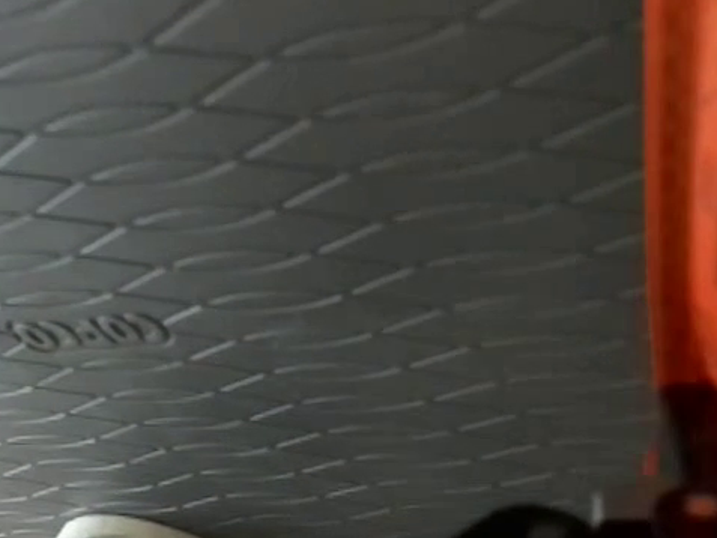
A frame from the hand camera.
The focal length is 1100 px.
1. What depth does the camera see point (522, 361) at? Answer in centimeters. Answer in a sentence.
The distance between the lens and point (522, 361) is 18.0cm.
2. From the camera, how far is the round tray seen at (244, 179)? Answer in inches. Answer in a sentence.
The distance between the lens and the round tray seen at (244, 179) is 6.6in.
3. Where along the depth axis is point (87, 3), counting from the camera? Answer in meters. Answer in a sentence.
The range from the camera to point (87, 3) is 0.151m.
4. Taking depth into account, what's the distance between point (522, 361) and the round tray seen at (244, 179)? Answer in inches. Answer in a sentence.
From point (522, 361) to the round tray seen at (244, 179) it is 2.1in.
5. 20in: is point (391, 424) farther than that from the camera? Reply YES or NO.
NO
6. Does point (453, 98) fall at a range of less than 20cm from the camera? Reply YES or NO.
YES
